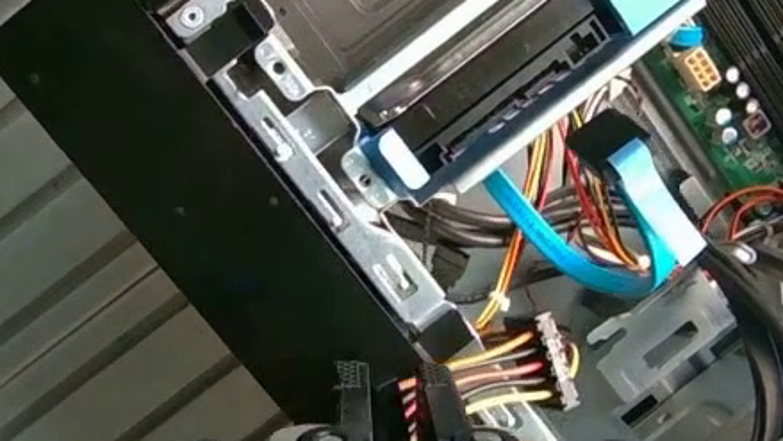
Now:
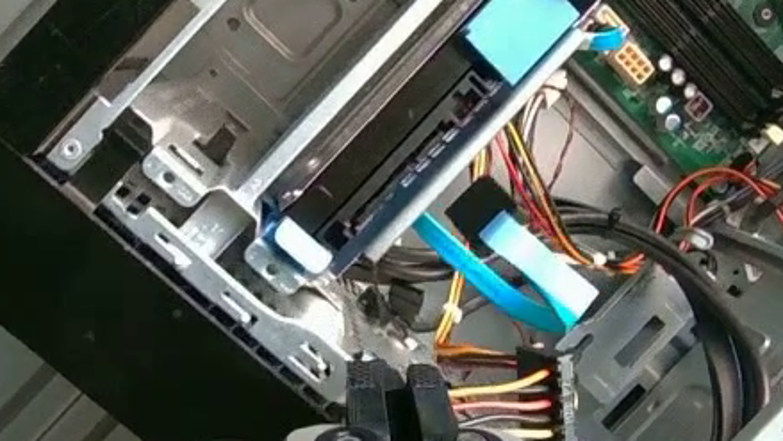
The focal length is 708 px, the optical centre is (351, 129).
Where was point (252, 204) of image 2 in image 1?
[353, 113]
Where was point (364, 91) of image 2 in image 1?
[482, 19]
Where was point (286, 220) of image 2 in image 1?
[389, 132]
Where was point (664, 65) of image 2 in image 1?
[731, 76]
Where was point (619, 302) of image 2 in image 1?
[656, 302]
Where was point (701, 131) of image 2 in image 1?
[754, 150]
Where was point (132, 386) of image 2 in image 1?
[214, 270]
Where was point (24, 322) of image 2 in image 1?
[116, 184]
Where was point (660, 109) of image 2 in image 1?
[719, 121]
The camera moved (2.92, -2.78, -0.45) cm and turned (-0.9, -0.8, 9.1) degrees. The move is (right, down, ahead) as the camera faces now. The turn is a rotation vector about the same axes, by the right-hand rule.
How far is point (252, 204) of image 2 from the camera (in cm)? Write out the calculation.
Same point in image 1: (353, 113)
Lens distortion: small
With the camera's turn undone = (353, 113) rotated by (0.9, 0.8, -9.1) degrees = (359, 101)
Disparity in x = 359 - 252 = 107 px
Pixels from centre = 359 - 351 = 8 px
Depth = (focal length * move right - pixels from centre * move ahead) / disparity = (708 * 2.92 - 8 * (-0.45)) / 107 = (2067.36 - (-3.6)) / 107 = 2070.96 / 107 = 19.4 cm
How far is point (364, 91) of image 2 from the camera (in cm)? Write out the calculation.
Same point in image 1: (482, 19)
Lens distortion: small
With the camera's turn undone = (482, 19) rotated by (0.9, 0.8, -9.1) degrees = (473, -13)
Disparity in x = 473 - 364 = 109 px
Pixels from centre = 473 - 351 = 122 px
Depth = (focal length * move right - pixels from centre * move ahead) / disparity = (708 * 2.92 - 122 * (-0.45)) / 109 = (2067.36 - (-54.9)) / 109 = 2122.26 / 109 = 19.5 cm
